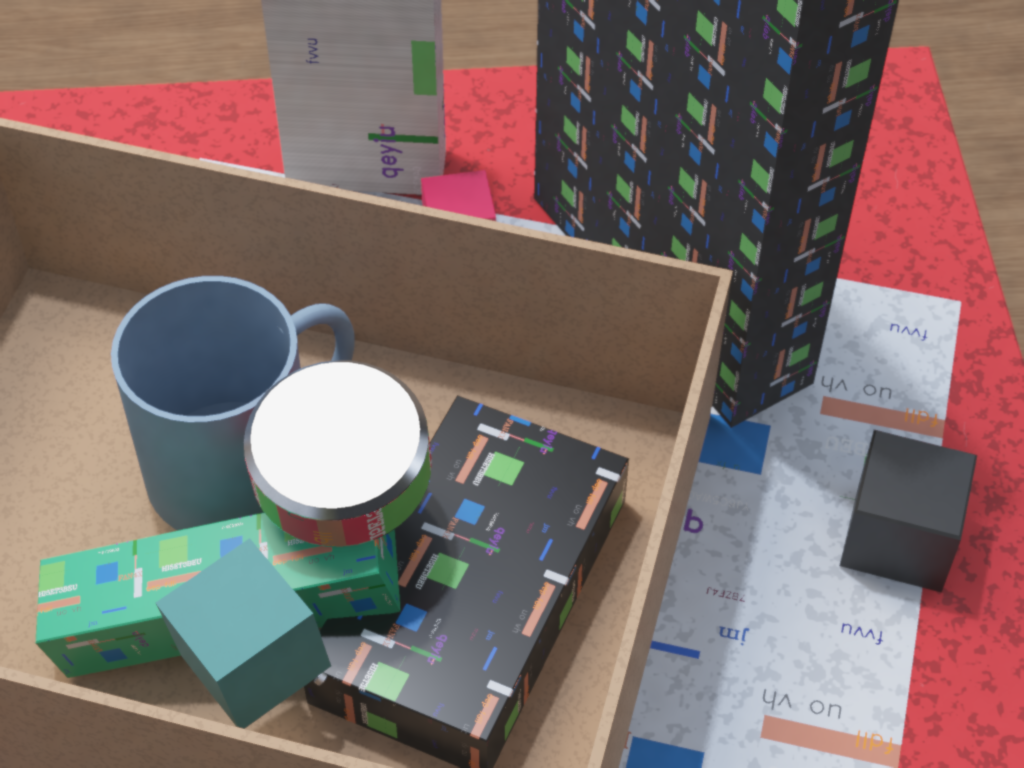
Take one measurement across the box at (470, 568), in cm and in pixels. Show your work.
Real size: about 17.5 cm
Edges: (388, 736), (541, 426)
Size in pixels = sqrt((541 - 388)^2 + (736 - 426)^2) = 346 px
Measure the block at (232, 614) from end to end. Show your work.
Real size: about 6.8 cm
Edges: (201, 571), (290, 694)
Size in pixels = sqrt((290 - 201)^2 + (694 - 571)^2) = 152 px
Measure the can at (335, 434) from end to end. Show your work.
Real size: about 8.7 cm
Edges: (325, 362), (351, 545)
Size in pixels = sqrt((351 - 325)^2 + (545 - 362)^2) = 185 px
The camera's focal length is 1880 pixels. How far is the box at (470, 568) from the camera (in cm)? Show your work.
Depth = focal length * real size / size in pixels = 1880 * 17.5 / 346 = 95.1 cm
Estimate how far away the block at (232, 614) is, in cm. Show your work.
Depth = focal length * real size / size in pixels = 1880 * 6.8 / 152 = 84.1 cm
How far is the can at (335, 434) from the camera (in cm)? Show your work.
Depth = focal length * real size / size in pixels = 1880 * 8.7 / 185 = 88.4 cm
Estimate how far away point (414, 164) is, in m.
1.087
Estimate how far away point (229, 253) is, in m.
1.007
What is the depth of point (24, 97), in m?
1.156
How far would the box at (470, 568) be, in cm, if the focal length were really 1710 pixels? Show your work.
Depth = focal length * real size / size in pixels = 1710 * 17.5 / 346 = 86.5 cm
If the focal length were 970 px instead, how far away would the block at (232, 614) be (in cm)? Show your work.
Depth = focal length * real size / size in pixels = 970 * 6.8 / 152 = 43.4 cm
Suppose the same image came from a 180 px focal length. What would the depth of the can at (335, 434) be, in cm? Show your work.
Depth = focal length * real size / size in pixels = 180 * 8.7 / 185 = 8.5 cm
